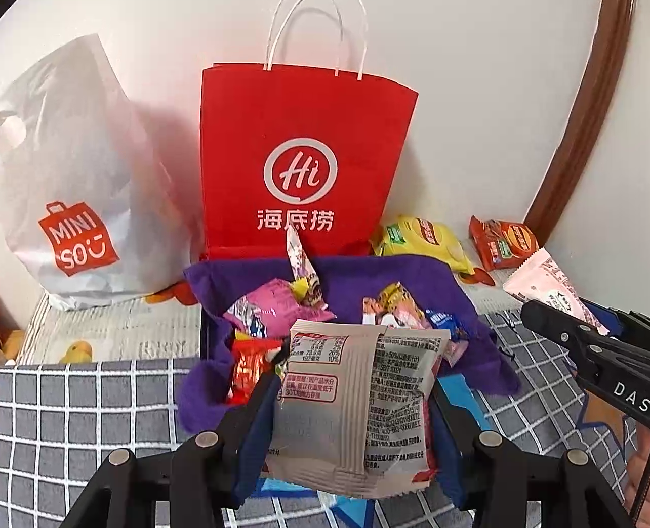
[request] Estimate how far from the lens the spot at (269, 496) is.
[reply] 20.4 centimetres
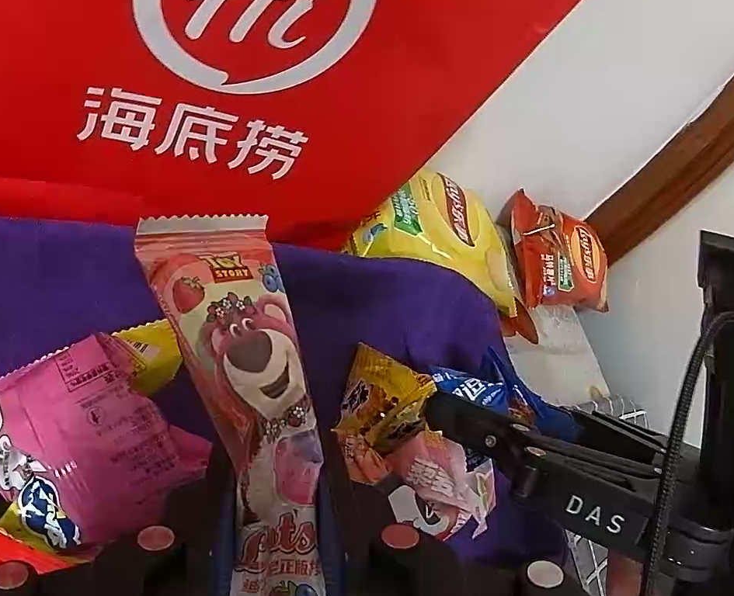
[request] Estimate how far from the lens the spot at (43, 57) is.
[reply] 12.1 centimetres
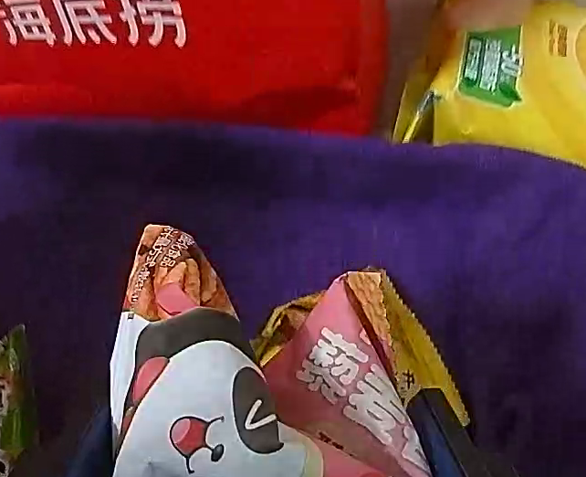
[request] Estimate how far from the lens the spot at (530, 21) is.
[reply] 23.6 centimetres
